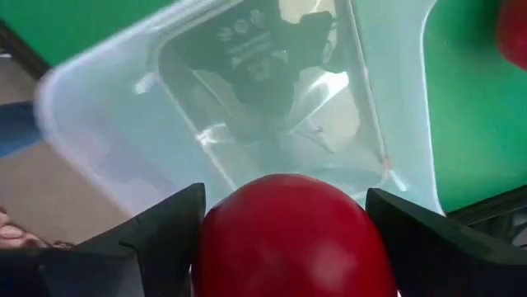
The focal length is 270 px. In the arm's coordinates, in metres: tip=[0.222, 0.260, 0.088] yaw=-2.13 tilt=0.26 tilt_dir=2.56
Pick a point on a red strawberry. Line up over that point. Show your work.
Red strawberry: pixel (287, 235)
Going straight down, the gripper lands at: (280, 102)
Error right in the image ≈ -0.004 m
Error up in the image ≈ 0.021 m (measured parallel to the ground, though from here the point appears below the landing spot)
Image right, in the arm's axes = (cos(yaw), sin(yaw)) = (cos(-2.13), sin(-2.13)) = (-0.531, -0.848)
Image up, in the arm's axes = (-sin(yaw), cos(yaw)) = (0.848, -0.531)
Move = error right × image right + error up × image up = -0.004 × (-0.531, -0.848) + 0.021 × (0.848, -0.531) = (0.020, -0.008) m
New position = tip + move = (0.222, 0.260) + (0.020, -0.008) = (0.242, 0.252) m
Distance to move = √(0.020² + (-0.008)²) = 0.022 m
Already lined up (within 0.02 m)? 0.022 ≥ 0.02, so no
